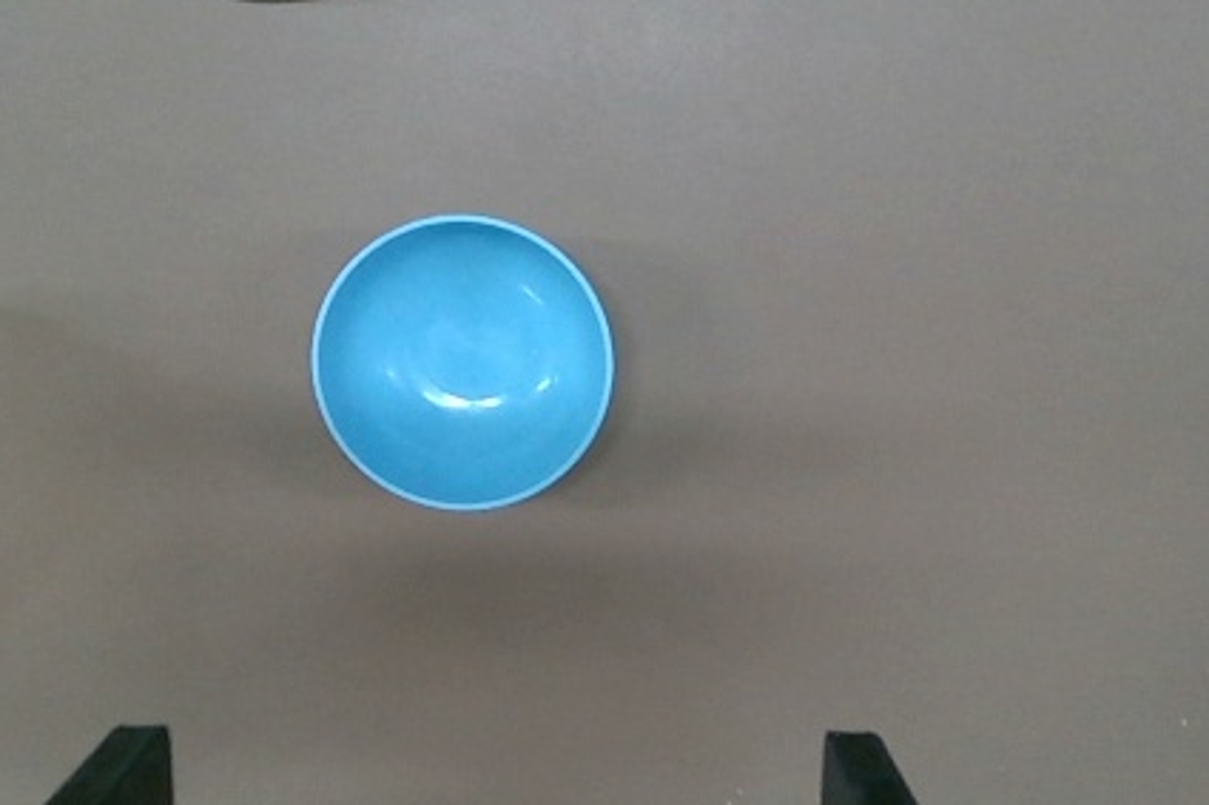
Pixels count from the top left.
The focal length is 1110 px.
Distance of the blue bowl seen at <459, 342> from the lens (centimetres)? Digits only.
54
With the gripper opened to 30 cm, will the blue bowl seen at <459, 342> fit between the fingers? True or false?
True
